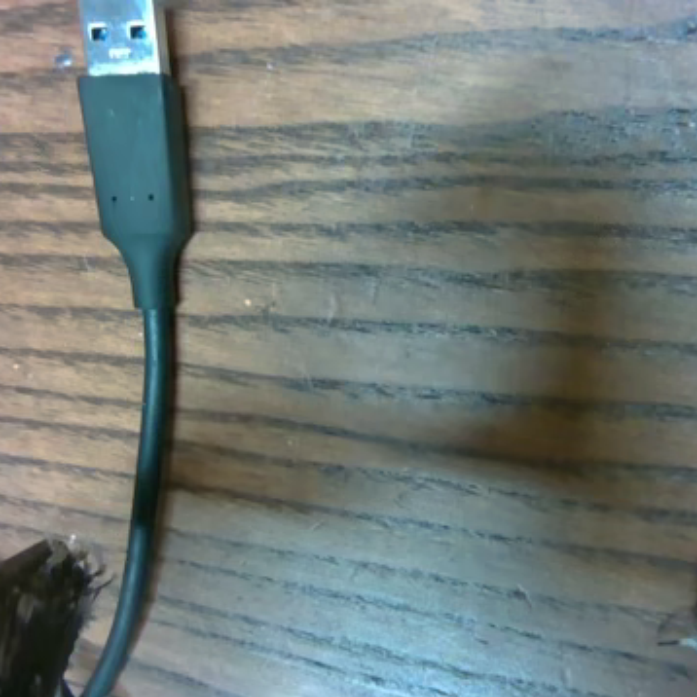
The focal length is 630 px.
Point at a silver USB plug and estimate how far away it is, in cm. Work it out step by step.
Location: (131, 59)
Endpoints: (84, 38), (165, 35)
Size in pixels = √((165 - 84)² + (38 - 35)²) = 81 px
Actual size ≈ 1.2 cm
Distance from the camera = focal length · actual size / size in pixels = 630 · 1.2 / 81 = 9.3 cm
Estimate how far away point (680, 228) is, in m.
0.09
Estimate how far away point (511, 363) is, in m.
0.10
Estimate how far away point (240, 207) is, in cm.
10.4
